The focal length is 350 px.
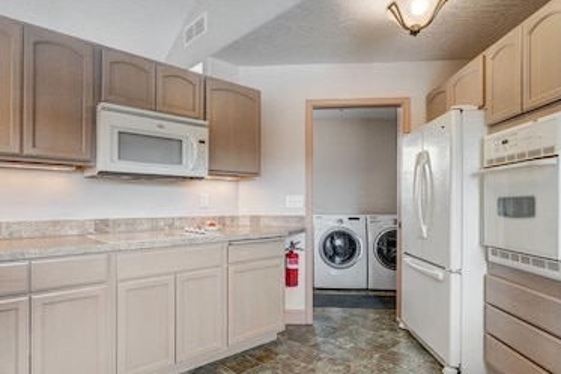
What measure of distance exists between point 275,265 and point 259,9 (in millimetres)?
1905

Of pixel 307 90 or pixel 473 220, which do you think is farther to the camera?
pixel 307 90

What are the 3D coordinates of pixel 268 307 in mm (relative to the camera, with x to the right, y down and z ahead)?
(-112, 927, 2594)

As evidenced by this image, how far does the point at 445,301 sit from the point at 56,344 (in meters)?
2.30

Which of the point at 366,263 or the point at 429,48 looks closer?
the point at 429,48

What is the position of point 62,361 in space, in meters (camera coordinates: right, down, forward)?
(-1.10, 0.88, 1.60)

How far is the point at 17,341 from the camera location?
147 centimetres

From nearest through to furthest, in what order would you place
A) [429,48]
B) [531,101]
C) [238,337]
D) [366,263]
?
[531,101] → [238,337] → [429,48] → [366,263]

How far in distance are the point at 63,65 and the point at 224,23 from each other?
1379 mm

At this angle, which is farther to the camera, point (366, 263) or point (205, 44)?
point (366, 263)

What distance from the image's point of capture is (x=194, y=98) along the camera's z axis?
2.58 meters

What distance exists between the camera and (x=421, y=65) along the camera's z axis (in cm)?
330

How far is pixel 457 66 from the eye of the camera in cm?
327

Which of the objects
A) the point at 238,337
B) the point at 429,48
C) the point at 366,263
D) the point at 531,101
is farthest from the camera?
the point at 366,263

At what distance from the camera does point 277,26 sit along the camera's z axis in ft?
8.52

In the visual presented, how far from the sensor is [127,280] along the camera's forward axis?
1.84 m

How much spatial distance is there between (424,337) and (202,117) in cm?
233

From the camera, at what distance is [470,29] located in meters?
2.75

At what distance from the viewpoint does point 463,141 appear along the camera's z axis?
7.61 feet

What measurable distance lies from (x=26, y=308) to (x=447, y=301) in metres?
2.41

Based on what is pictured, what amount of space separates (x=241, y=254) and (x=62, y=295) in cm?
115

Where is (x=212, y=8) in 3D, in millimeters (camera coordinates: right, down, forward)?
(-609, -1530, 3006)

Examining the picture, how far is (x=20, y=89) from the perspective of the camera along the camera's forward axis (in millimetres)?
1762
